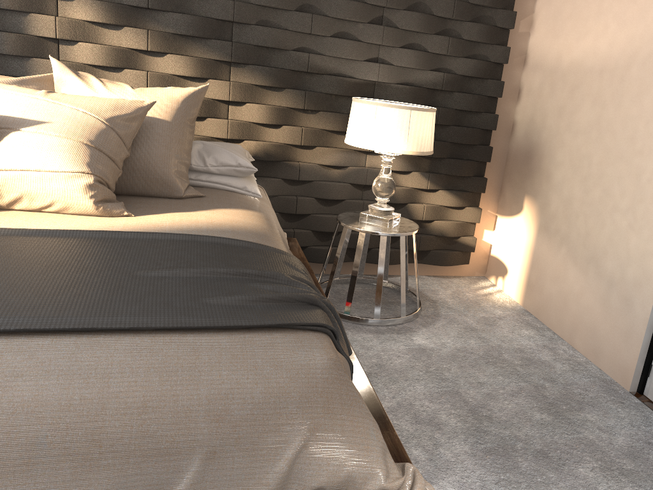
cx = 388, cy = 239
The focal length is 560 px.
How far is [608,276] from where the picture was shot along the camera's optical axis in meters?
2.70

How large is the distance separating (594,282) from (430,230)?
1130 mm

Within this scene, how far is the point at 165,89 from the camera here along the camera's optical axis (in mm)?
2407

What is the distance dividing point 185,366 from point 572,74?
2.60 m

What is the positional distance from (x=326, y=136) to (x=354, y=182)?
1.01ft

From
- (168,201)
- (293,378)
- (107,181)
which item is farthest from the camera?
(168,201)

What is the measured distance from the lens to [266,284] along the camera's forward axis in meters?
1.58

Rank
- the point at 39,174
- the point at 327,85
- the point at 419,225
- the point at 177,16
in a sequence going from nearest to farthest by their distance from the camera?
the point at 39,174, the point at 177,16, the point at 327,85, the point at 419,225

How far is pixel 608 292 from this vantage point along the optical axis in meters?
2.69

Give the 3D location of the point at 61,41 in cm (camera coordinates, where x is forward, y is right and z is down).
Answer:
(270, -157, -95)

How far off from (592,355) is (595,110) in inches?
48.5

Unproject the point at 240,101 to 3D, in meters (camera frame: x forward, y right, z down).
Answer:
(2.99, -0.79, -0.73)

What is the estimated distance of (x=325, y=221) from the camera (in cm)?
332

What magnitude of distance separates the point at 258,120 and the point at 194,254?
5.04ft

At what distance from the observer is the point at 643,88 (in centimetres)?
253

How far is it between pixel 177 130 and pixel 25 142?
0.60 meters

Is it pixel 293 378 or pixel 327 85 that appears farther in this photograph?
pixel 327 85

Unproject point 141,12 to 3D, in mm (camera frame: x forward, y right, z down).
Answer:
(2758, -1213, -1115)

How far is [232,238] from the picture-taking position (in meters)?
1.97

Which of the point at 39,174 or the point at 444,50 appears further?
the point at 444,50

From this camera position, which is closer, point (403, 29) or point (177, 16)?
point (177, 16)

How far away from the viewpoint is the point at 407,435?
201cm

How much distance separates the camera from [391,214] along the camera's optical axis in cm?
298
